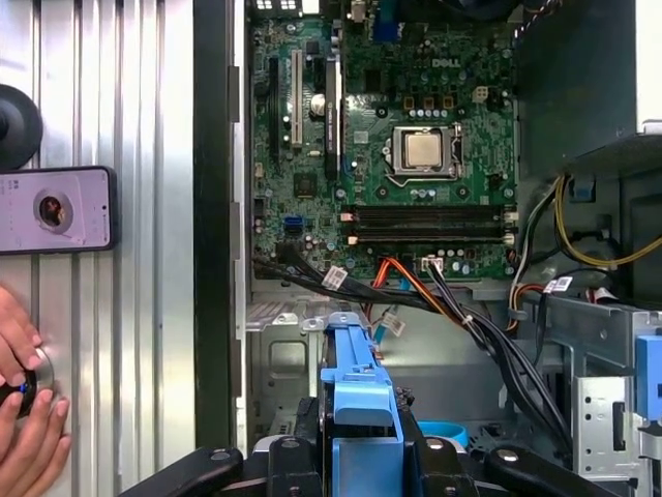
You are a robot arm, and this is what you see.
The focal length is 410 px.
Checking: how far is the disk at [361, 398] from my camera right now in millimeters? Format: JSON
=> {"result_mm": 124}
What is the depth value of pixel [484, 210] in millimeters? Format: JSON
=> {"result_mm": 376}
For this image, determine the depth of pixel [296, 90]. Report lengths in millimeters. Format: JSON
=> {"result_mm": 371}
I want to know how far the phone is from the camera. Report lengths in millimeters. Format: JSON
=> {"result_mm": 380}
